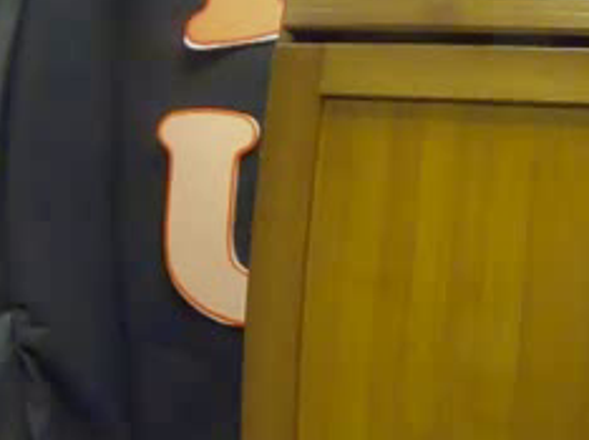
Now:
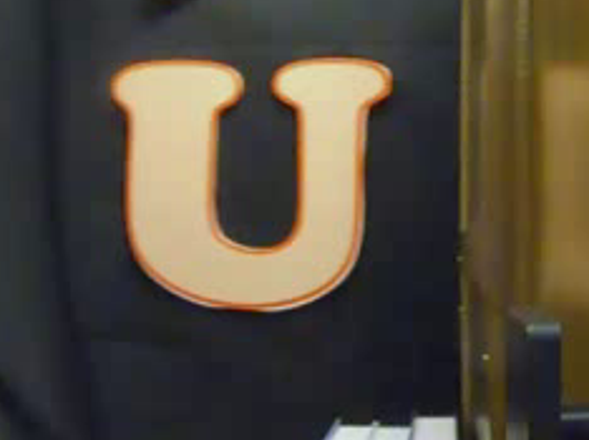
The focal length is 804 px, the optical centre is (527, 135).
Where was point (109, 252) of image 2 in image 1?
[152, 270]
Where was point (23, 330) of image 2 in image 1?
[83, 330]
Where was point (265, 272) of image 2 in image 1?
hidden
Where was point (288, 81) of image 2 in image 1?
hidden
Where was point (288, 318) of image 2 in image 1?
hidden
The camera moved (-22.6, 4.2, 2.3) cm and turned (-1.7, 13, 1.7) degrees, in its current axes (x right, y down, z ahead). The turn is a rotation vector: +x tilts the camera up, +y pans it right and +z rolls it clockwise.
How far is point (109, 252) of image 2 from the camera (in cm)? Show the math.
Same point in image 1: (152, 270)
Lens distortion: too large to triangulate
Depth ≈ 82.5 cm
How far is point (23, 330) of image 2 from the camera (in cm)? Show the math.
Same point in image 1: (83, 330)
Lens distortion: too large to triangulate
Depth ≈ 79.4 cm
